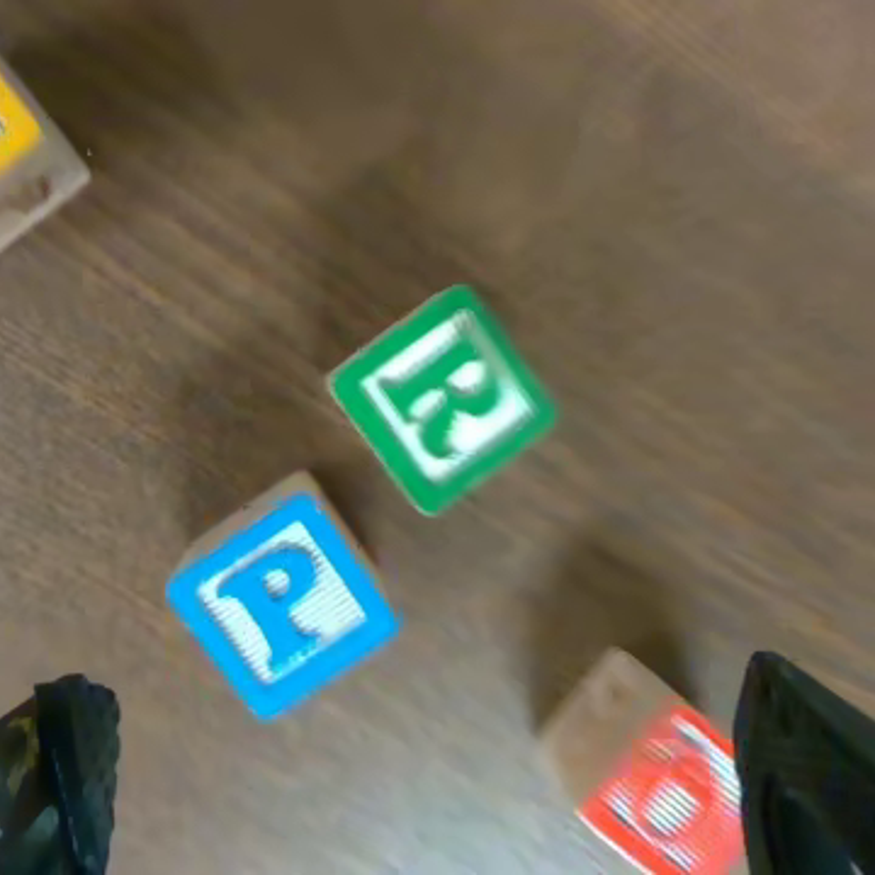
The left-right offset of the blue-lettered block at <288, 616> with respect to the end effector is 2.0 cm left.
The depth of the blue-lettered block at <288, 616> is 14.2 cm.
